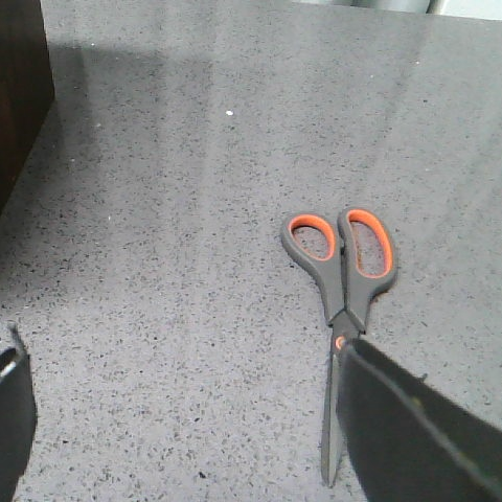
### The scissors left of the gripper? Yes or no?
no

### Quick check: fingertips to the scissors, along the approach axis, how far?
7.8 inches

